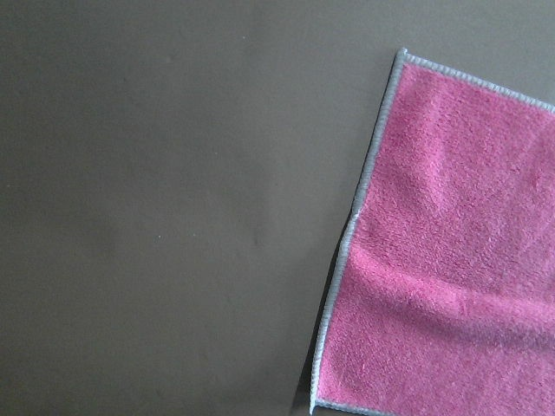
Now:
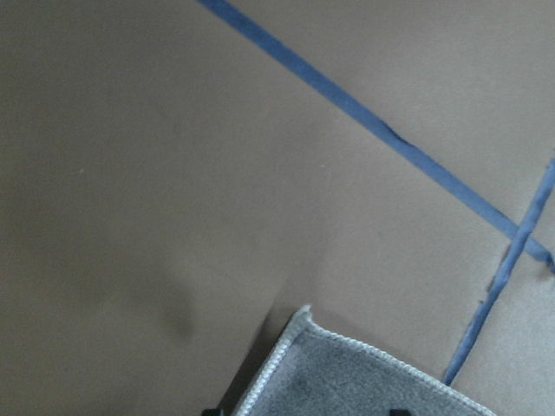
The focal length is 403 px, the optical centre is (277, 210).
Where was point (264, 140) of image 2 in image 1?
out of view
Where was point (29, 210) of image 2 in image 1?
[218, 74]
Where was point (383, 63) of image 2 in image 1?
out of view
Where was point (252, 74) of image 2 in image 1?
out of view
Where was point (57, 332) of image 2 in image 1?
[263, 156]
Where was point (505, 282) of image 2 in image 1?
out of view
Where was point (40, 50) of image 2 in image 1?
out of view
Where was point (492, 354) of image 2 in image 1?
out of view
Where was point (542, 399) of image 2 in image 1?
out of view
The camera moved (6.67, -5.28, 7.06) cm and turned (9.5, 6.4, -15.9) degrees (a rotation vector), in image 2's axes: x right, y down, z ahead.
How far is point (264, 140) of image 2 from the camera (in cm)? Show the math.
Match in image 1: out of view, so can't triangulate
Depth by eye ~ 21.2 cm
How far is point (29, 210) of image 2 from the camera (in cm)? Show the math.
Match in image 1: (218, 74)
Lens distortion: small
Without the rotation = (218, 74) rotated by (-9.5, -6.4, 15.9) degrees = (205, 126)
Shift in x = 205 - 29 = 176 px
Pixels from centre = 205 - 277 = -72 px
Depth = (focal length * move right - pixels from centre * move ahead) / shift = (403 * 6.67 - (-72) * 7.06) / 176 = (2688.01 - (-508.32)) / 176 = 3196.33 / 176 = 18.2 cm
